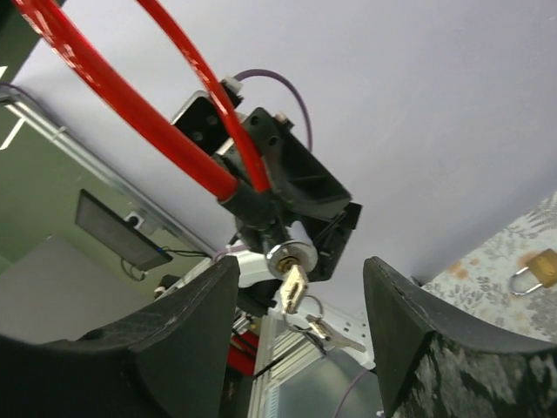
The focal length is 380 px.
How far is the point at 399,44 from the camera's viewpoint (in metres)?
0.688

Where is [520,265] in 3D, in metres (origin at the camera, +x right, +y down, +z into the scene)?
(0.458, 0.107, 0.678)

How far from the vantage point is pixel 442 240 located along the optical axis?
85.6cm

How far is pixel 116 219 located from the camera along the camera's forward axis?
0.730 metres

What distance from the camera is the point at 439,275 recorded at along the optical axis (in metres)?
0.830

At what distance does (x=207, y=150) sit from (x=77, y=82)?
58.5 centimetres

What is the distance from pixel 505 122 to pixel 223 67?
572 millimetres

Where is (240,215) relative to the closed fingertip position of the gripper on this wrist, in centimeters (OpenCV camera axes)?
(-2.7, -1.7, 3.4)

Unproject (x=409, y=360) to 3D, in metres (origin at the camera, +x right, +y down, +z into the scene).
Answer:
(0.029, 0.034, 0.081)

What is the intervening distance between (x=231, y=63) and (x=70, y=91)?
0.329m

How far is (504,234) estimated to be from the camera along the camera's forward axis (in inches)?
29.94

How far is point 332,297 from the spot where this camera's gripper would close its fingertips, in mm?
844

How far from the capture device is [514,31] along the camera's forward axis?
66.0 centimetres

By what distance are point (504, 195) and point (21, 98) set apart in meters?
1.013

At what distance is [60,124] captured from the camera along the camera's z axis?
31.51 inches

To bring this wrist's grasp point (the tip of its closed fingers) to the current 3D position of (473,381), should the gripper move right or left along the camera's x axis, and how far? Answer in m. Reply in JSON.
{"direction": "right", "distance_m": 0.018}

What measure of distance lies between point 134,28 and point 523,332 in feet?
2.854

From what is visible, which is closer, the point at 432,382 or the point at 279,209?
the point at 432,382

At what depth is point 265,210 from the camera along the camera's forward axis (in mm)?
185

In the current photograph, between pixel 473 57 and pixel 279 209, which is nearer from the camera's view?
pixel 279 209

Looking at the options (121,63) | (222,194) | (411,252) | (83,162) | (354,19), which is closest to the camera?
(222,194)

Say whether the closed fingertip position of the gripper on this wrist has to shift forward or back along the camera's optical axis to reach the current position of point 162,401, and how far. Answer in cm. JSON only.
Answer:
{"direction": "back", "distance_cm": 8.0}

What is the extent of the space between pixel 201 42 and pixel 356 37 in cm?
28.9

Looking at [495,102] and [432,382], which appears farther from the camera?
[495,102]

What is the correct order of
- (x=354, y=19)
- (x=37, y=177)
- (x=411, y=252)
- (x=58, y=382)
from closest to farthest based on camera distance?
1. (x=58, y=382)
2. (x=354, y=19)
3. (x=411, y=252)
4. (x=37, y=177)

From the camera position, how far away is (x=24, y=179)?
2.370m

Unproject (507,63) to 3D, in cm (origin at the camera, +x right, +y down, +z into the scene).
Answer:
(43.6, -27.7, 68.3)
